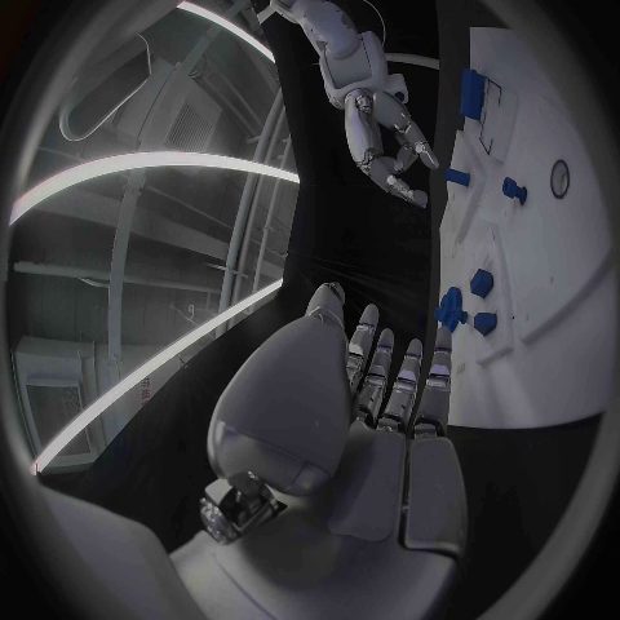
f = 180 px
- What's the camera depth reading for the point at (443, 167)? Roughly is fine. Spell it out.
- thirty-three centimetres
- What's the camera depth reading for the point at (264, 220)? Roughly is fine. Spell it out.
- two hundred sixty-one centimetres
- What's the camera depth reading for the point at (248, 137)? Roughly is fine. Spell it out.
- two hundred twenty-eight centimetres
- What's the camera depth reading for the point at (204, 301)? Roughly is fine. Spell it out.
- two hundred forty-four centimetres
- What's the camera depth reading for the point at (437, 195)? Roughly is fine. Spell it out.
- forty-one centimetres
